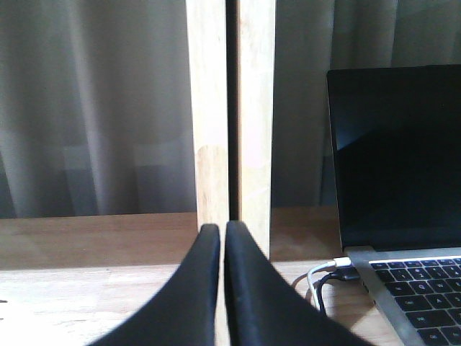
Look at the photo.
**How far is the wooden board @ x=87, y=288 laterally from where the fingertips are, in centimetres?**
Left 14.1cm.

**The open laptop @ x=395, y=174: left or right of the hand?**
Right.

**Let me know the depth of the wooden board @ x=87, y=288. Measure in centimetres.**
38.3cm.

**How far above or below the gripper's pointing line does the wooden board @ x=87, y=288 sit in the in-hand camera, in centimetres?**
Down 19.9cm.

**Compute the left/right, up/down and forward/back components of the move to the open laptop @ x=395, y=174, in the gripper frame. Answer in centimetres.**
Right 21.1cm, down 10.4cm, forward 28.6cm.

